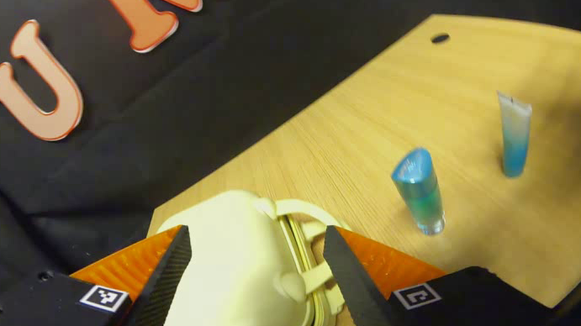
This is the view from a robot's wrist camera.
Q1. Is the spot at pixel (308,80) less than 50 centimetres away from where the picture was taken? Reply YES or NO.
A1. NO.

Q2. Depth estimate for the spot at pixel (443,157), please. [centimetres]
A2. ~40 centimetres.

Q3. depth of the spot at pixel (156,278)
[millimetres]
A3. ~93 millimetres.

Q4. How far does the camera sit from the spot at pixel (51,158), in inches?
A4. ~24 inches.

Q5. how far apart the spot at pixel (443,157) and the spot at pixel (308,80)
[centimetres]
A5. ~45 centimetres.

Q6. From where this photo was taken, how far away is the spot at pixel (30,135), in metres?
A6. ~0.54 metres.

